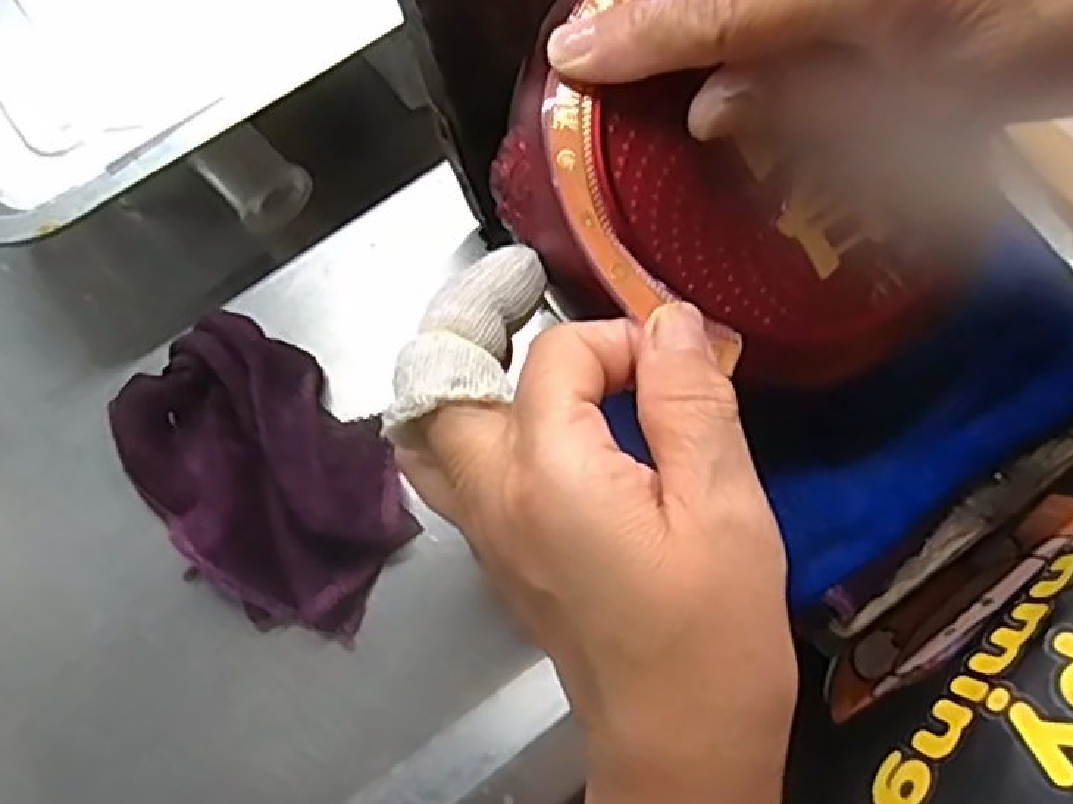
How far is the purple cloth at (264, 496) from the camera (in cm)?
32.6
